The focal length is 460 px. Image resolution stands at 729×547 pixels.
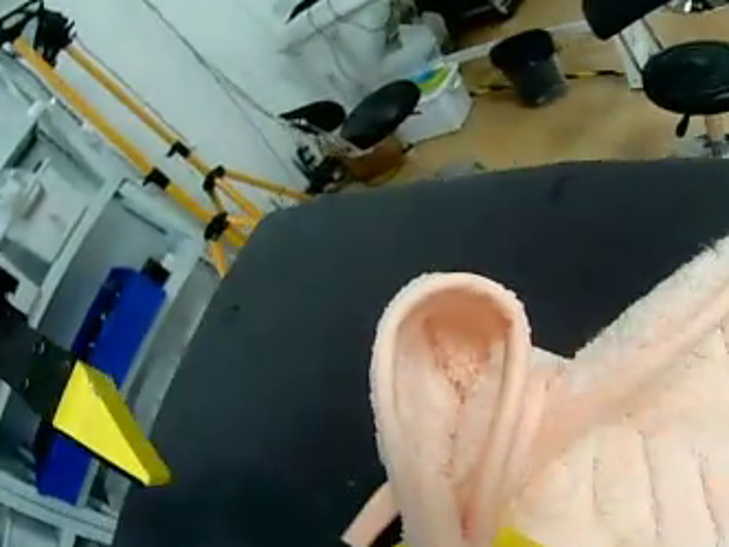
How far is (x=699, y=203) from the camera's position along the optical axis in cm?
21.6

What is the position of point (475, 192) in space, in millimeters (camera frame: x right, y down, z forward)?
(82, -64, 346)

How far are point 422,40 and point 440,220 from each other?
202.9 cm

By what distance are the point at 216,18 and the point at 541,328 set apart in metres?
2.091

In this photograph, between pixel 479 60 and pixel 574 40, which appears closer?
pixel 574 40

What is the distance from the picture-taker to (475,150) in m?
1.684

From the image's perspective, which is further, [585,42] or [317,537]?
[585,42]

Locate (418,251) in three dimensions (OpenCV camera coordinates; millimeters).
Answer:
(40, -17, 346)

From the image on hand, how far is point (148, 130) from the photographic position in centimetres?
164.8

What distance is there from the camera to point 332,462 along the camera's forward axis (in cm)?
27.4

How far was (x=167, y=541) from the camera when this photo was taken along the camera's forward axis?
1.136ft

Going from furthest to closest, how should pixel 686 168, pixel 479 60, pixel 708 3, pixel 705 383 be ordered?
pixel 479 60, pixel 708 3, pixel 686 168, pixel 705 383

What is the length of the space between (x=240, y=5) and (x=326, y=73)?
56.1 centimetres

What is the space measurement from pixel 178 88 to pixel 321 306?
173.4 cm

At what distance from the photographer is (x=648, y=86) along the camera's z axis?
851 mm

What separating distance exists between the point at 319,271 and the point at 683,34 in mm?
1951

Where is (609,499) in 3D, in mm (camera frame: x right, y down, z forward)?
(77, 72, 120)

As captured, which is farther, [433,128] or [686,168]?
[433,128]

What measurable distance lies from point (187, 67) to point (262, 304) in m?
1.702

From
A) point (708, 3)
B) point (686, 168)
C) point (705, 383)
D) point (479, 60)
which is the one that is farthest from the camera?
point (479, 60)

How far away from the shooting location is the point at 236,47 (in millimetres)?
1849

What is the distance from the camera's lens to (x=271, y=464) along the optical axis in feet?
1.018

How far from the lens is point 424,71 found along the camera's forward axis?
6.644 ft
